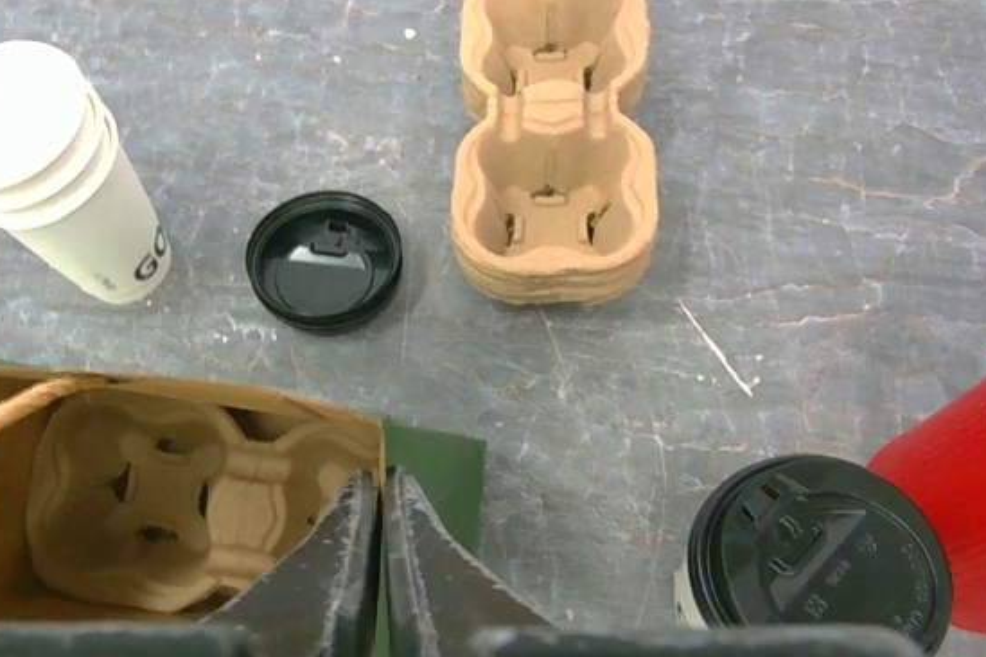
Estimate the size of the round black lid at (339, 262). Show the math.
Actual span ≈ 9.3 cm
Edges: (246, 262), (401, 262)
Apparent span = 401 − 246 = 155 px
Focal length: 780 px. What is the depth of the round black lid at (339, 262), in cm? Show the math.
Distance from the camera = focal length × actual span ÷ apparent span = 780 × 9.3 ÷ 155 = 46.8 cm
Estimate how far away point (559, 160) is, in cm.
43.3
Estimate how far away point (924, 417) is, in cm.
40.9
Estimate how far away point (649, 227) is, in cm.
38.7
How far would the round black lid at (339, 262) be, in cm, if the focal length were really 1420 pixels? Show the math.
Distance from the camera = focal length × actual span ÷ apparent span = 1420 × 9.3 ÷ 155 = 85.2 cm
